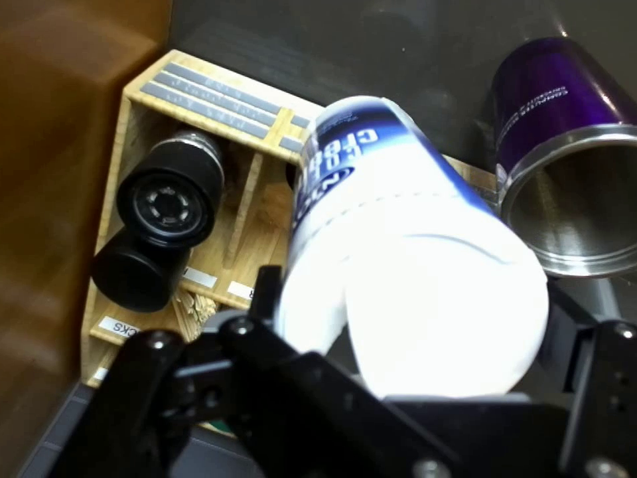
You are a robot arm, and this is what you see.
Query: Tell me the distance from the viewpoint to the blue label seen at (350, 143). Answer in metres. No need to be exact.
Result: ~0.20 metres.
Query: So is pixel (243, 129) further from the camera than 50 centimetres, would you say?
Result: No.
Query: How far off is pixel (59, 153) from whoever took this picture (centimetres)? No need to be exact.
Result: ~28 centimetres.
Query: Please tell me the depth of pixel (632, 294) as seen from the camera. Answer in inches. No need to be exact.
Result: ~17 inches.
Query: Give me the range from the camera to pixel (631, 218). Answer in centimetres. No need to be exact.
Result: ~24 centimetres.
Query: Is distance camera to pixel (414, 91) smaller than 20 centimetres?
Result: No.
